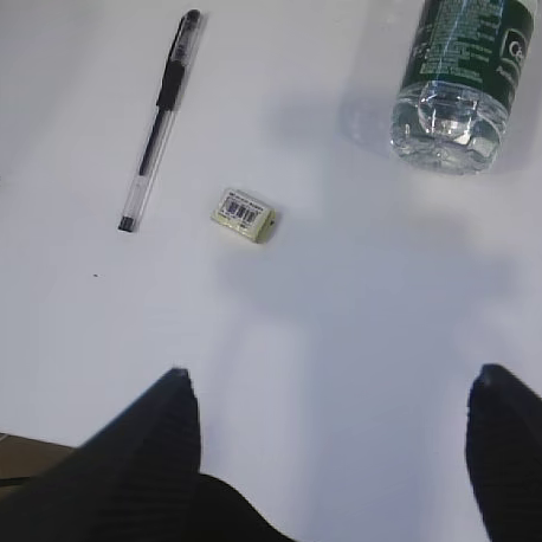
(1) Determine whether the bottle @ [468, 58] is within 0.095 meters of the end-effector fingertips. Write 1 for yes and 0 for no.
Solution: 0
